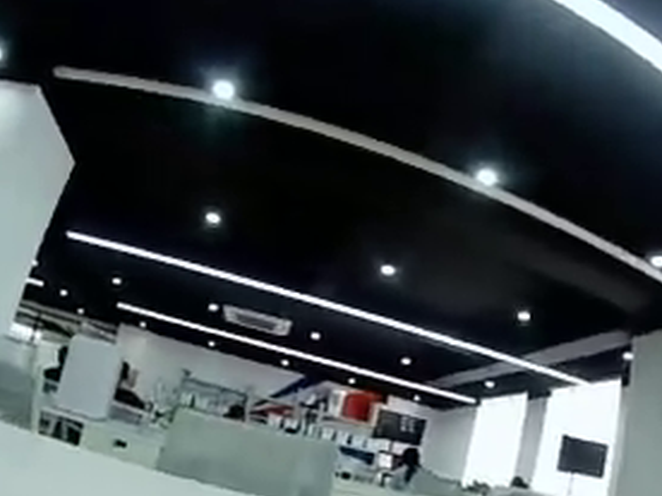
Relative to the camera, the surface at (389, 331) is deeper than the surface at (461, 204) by 1.77 m.
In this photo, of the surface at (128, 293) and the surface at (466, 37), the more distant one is the surface at (128, 293).
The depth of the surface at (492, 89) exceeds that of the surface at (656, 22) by 0.80 m.
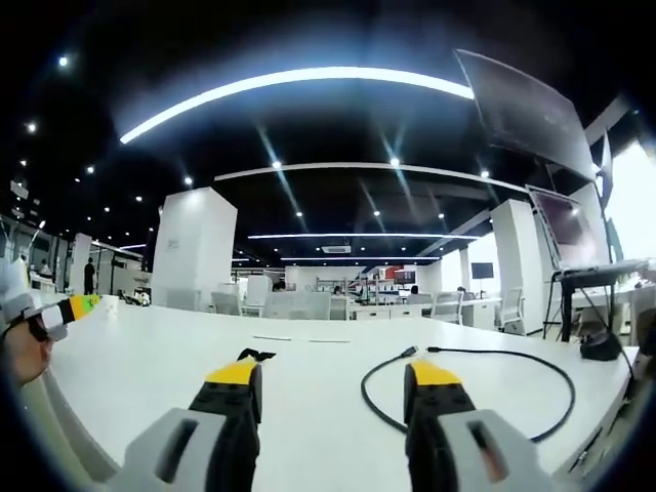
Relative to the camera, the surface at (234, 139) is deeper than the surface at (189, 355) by 1.95 m.
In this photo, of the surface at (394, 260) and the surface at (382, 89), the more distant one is the surface at (394, 260).
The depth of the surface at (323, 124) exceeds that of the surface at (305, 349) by 1.71 m.
